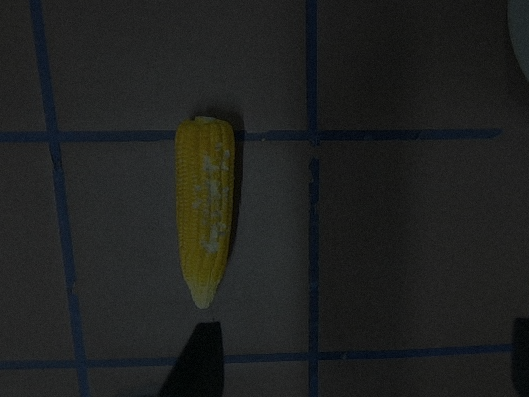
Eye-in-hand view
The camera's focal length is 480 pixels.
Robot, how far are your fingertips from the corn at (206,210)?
roughly 28.2 cm
